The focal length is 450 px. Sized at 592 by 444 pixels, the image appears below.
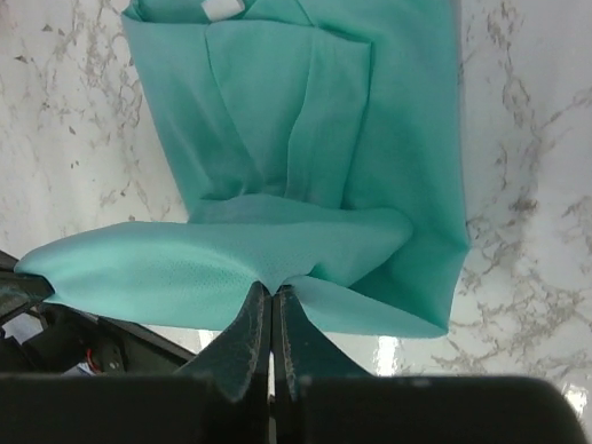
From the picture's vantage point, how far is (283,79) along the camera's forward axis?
27.4 centimetres

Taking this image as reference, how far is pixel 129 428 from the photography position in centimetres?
3.1

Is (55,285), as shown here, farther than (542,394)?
Yes

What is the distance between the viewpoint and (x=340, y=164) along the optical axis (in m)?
0.272

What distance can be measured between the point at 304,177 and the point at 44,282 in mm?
168

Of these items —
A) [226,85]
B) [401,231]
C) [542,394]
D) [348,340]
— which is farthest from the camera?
[348,340]

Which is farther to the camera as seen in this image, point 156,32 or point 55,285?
point 156,32

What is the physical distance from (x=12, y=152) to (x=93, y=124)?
18.7cm

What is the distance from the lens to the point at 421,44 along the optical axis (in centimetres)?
22.3

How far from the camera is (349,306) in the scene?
170mm

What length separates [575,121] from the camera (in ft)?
0.668

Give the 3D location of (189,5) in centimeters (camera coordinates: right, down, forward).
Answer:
(-7.0, -14.3, 29.3)

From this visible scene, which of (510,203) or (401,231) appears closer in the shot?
(510,203)

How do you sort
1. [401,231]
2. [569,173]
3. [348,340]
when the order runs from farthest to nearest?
[348,340] > [401,231] > [569,173]

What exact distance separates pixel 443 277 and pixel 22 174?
0.501m

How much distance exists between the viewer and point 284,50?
10.45 inches

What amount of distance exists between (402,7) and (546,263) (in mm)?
148

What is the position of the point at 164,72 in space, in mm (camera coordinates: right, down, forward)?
(-96, -108, 323)

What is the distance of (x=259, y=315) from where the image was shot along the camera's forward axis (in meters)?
0.110

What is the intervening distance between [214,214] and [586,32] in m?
0.238

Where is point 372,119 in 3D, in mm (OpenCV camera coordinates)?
(43, -57, 254)

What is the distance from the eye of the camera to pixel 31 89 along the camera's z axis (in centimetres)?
44.3

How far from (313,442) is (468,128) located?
225 millimetres
